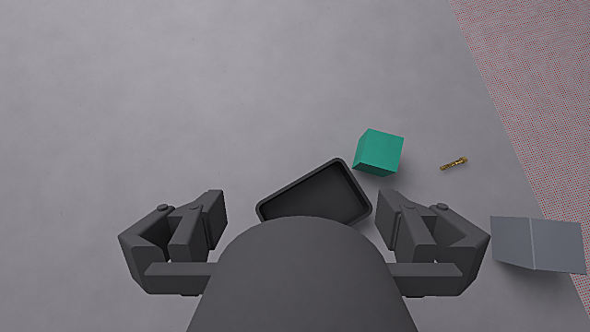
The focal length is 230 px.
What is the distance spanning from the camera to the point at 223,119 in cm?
35.5

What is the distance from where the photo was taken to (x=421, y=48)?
1.222ft

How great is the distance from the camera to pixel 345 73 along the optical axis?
0.366 metres

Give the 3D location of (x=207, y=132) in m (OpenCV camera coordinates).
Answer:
(-0.135, -0.052, 0.352)

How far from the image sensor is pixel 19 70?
37.7cm

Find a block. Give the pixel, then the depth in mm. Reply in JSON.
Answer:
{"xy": [378, 153], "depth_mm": 293}

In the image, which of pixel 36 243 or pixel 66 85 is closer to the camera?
pixel 36 243

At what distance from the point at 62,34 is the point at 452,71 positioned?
65.4 cm

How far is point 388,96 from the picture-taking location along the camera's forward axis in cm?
35.8

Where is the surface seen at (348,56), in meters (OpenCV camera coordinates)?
(0.087, -0.179, 0.372)

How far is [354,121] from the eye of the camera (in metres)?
0.351

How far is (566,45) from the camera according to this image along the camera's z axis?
1070 millimetres

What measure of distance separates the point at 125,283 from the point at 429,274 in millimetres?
387

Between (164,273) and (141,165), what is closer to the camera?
(164,273)

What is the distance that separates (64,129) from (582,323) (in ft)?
2.573

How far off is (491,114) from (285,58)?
1.097ft

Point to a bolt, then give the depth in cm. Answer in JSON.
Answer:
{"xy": [454, 163], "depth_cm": 32.9}

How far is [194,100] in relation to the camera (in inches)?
14.24

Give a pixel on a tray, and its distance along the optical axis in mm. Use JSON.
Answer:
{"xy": [320, 196], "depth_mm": 328}

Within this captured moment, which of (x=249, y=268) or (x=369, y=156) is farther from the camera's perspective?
(x=369, y=156)
